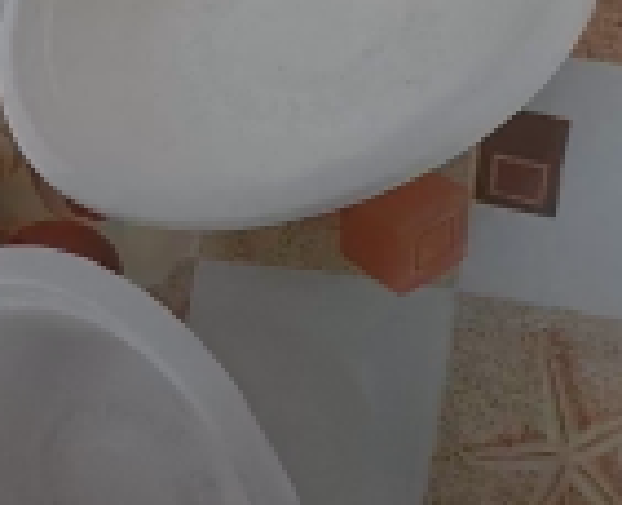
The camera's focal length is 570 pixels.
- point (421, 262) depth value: 148 millimeters
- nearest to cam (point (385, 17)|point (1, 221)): point (385, 17)
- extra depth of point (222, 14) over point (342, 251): 25 millimeters
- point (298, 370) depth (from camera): 151 millimeters
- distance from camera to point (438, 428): 139 millimeters
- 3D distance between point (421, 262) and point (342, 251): 21 millimeters
